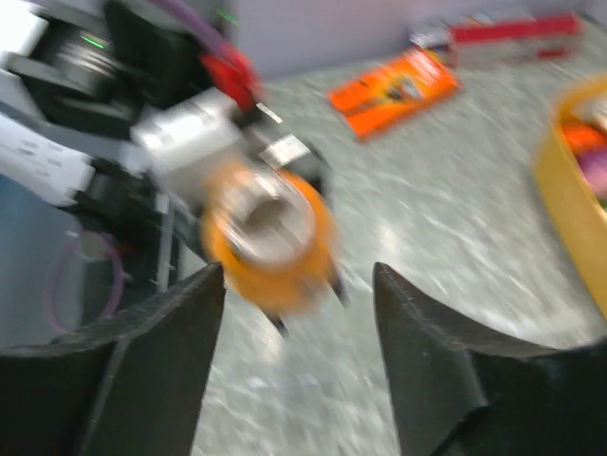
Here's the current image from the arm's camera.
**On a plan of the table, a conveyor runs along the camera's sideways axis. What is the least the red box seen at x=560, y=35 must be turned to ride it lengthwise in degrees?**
5°.

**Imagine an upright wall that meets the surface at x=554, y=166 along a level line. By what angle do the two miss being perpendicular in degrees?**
81°.

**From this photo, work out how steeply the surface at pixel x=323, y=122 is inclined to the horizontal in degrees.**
0°.

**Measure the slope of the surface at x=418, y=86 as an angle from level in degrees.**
0°.

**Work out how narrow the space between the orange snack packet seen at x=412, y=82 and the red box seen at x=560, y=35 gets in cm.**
1.7 cm.

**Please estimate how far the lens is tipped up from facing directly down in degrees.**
26°.

